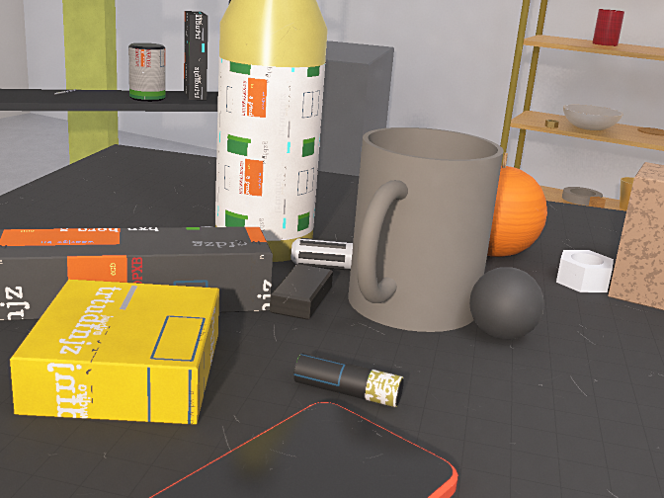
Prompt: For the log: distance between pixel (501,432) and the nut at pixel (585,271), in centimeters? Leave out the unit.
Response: 18.7

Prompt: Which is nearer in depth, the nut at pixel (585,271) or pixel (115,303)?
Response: pixel (115,303)

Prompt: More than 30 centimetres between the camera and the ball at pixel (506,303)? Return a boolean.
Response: true

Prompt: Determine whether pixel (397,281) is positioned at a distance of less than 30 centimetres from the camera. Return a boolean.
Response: false

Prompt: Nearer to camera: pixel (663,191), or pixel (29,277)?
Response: pixel (29,277)

